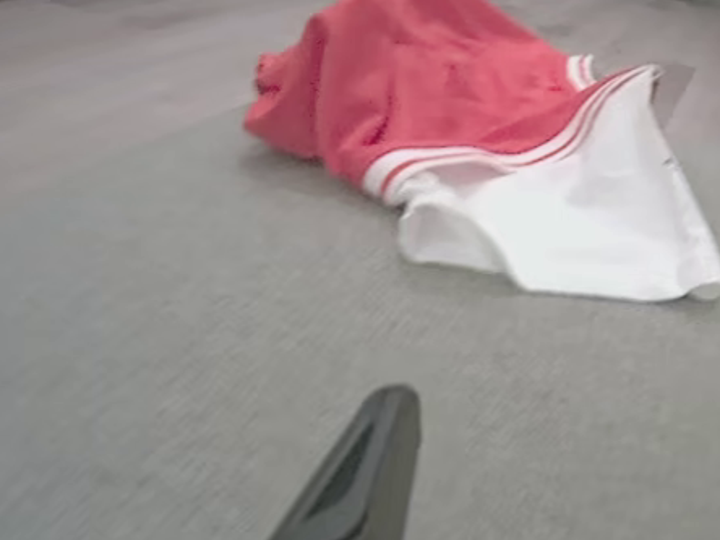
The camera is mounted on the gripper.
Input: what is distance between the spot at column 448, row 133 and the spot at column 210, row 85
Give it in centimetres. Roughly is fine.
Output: 138
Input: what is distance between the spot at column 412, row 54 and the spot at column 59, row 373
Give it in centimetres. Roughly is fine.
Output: 24
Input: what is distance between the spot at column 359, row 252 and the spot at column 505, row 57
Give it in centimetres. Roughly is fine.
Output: 22
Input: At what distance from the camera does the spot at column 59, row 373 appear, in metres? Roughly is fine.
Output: 0.25
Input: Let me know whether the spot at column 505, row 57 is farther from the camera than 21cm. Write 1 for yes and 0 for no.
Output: 1
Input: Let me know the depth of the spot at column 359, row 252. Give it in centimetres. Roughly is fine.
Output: 30
